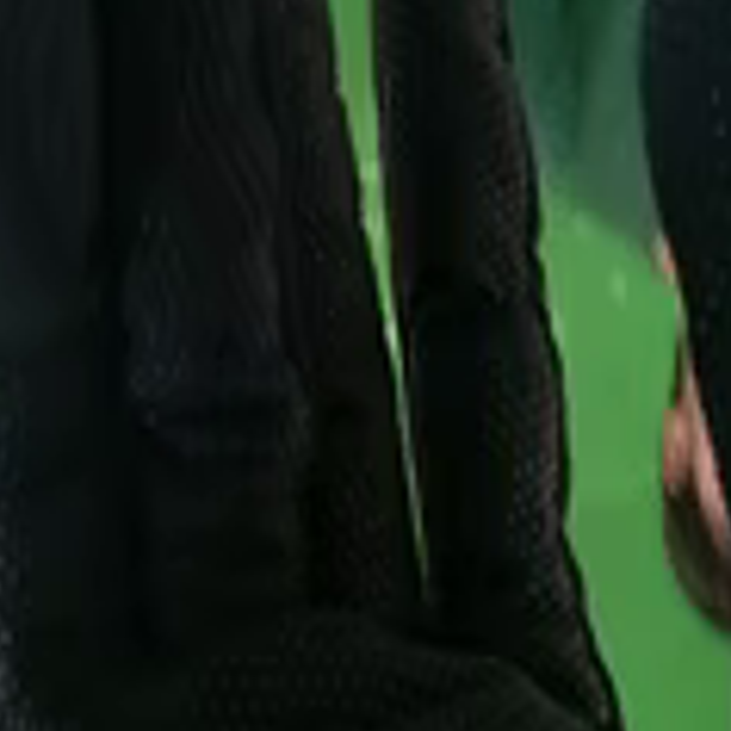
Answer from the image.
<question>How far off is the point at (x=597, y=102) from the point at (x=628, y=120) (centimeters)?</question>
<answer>About 3.7 cm.</answer>
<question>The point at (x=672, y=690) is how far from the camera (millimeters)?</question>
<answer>About 1480 mm.</answer>
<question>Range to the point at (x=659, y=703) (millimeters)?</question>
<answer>About 1483 mm.</answer>
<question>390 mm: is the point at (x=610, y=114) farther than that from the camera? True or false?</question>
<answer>True.</answer>
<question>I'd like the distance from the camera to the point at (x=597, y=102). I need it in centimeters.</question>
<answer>About 86.6 cm.</answer>
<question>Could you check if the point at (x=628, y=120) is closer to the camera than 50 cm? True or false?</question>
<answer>False.</answer>
